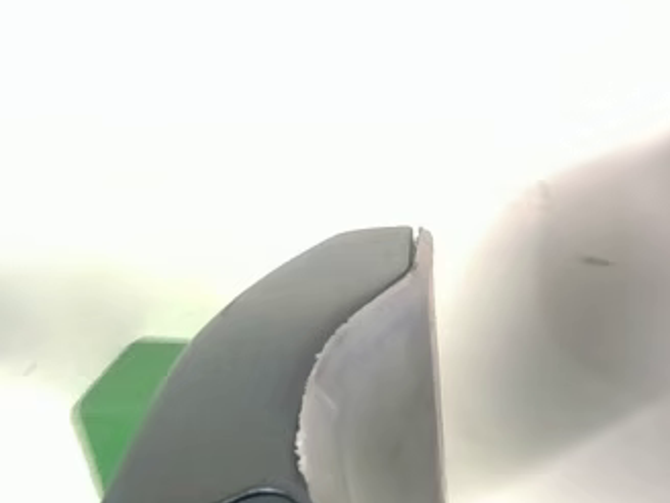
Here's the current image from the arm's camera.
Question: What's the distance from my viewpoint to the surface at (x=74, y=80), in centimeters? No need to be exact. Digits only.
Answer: 24

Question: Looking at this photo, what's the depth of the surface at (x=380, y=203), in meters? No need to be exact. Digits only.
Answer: 0.23

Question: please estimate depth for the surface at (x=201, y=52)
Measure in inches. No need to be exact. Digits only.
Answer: 9

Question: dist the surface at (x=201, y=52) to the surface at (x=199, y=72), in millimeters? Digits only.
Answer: 6

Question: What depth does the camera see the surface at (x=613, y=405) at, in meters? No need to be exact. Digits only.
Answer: 0.24

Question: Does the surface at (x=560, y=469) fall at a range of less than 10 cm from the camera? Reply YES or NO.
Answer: NO.

